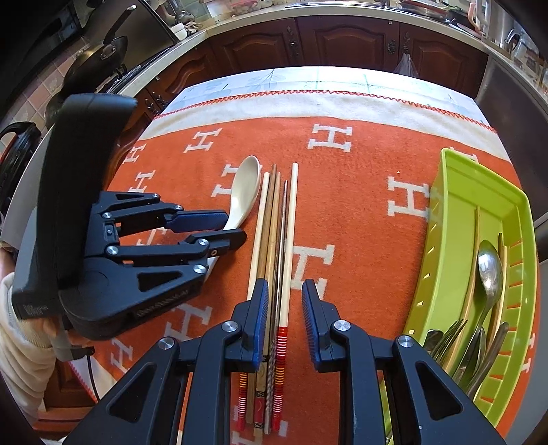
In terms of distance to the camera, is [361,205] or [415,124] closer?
[361,205]

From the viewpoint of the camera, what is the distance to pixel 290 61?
782 mm

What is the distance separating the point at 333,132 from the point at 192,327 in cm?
29.7

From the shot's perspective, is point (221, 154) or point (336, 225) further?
point (221, 154)

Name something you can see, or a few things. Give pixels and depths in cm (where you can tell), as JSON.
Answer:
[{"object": "green tray", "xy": [442, 219], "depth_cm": 13.4}, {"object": "chopsticks", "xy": [274, 240]}]

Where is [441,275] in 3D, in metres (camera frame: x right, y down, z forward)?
(0.153, 0.040, 0.158)

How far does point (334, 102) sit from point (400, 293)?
301mm

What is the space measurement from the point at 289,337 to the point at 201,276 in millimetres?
99

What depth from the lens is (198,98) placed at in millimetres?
412

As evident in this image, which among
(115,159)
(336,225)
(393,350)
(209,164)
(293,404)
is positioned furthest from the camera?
(115,159)

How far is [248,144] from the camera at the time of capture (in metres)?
0.281

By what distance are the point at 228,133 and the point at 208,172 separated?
8.4 cm

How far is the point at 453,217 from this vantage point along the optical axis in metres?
0.176

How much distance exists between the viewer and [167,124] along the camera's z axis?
38.4 cm

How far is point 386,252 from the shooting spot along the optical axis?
184 millimetres

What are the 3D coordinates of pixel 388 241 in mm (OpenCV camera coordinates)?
(103, 7, 188)

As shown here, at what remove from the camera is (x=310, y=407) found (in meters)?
0.139

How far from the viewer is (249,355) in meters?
0.069
